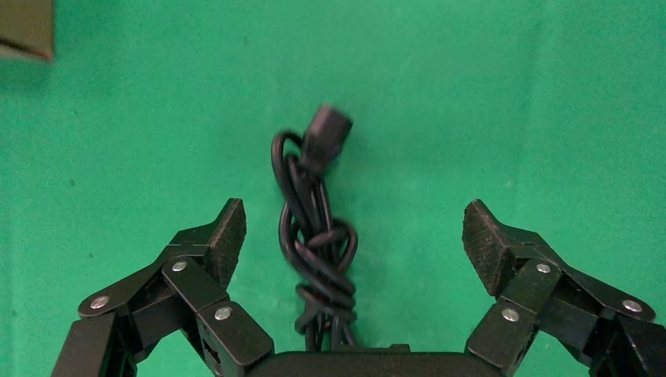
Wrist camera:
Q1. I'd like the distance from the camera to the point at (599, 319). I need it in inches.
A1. Close to 3.7 inches.

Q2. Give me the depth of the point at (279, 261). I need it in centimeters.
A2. It's 20.2 centimeters away.

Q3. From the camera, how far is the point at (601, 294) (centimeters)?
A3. Roughly 9.6 centimeters from the viewpoint.

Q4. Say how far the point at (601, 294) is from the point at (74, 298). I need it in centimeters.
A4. approx 26.9 centimeters

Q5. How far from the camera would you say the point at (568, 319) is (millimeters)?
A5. The depth is 98 millimeters.

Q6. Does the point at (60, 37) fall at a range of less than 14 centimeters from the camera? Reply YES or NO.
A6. NO.

